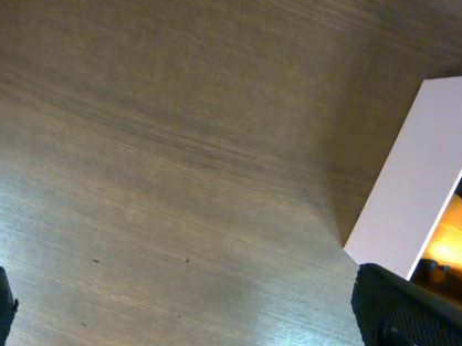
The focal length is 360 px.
the box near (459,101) sideways distance from gripper	Right 21.9 cm
forward gap from fingertips along the gripper's pointing direction to the box	20.8 cm
